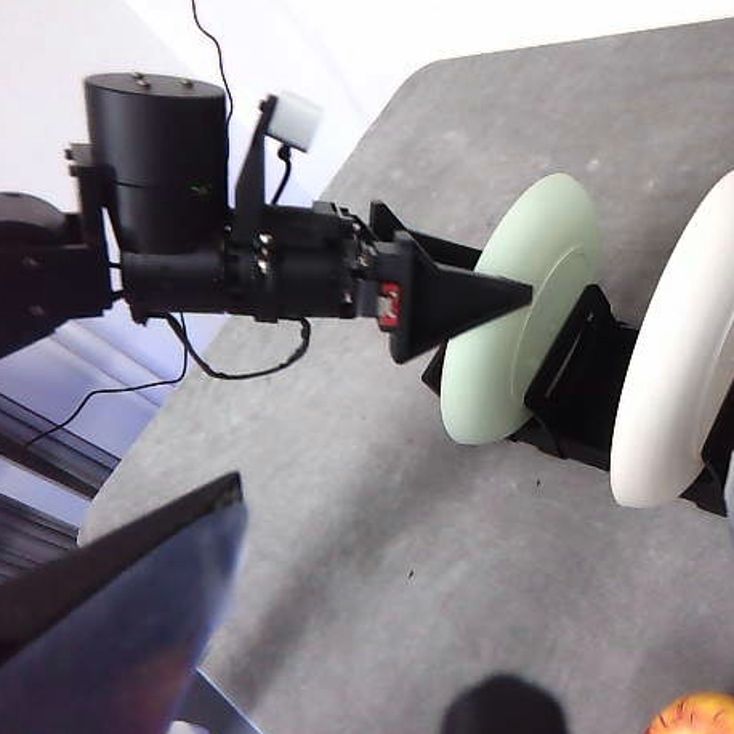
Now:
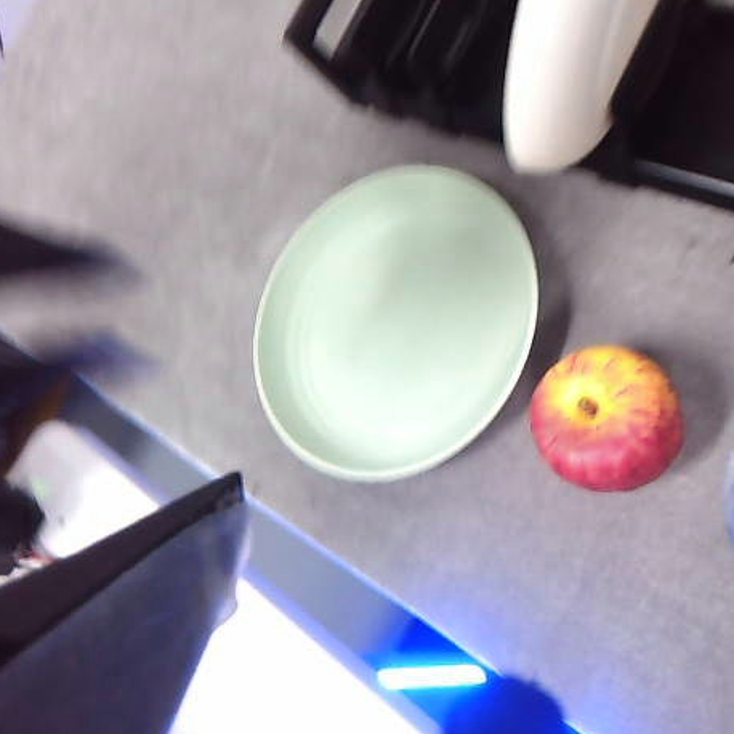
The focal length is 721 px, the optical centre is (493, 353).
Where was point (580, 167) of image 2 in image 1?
[680, 500]
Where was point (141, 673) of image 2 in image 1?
on the gripper
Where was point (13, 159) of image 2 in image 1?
[186, 464]
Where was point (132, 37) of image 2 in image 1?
[297, 366]
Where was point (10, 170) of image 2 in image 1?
[181, 474]
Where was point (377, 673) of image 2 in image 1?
out of view
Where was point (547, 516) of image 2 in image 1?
out of view
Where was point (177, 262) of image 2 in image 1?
[310, 566]
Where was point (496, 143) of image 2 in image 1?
[600, 470]
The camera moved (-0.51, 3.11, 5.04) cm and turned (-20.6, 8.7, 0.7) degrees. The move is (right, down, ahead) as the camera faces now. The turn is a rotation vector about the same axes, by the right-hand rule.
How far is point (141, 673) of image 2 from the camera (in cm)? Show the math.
Match in image 1: it moves with the camera, so can't triangulate
Estimated depth: about 9.4 cm
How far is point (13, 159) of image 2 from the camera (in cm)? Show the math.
Match in image 1: (186, 464)
Lens distortion: small
Without the rotation = (186, 464) rotated by (20.6, -8.7, -0.7) degrees = (42, 204)
Disparity in y = 204 - 159 = 45 px
Pixels from centre = 204 - 353 = -149 px
Depth = (focal length * move down - pixels from centre * move ahead) / disparity = (721 * 3.11 - (-149) * 5.04) / 45 = (2242.31 - (-750.96)) / 45 = 2993.27 / 45 = 66.5 cm
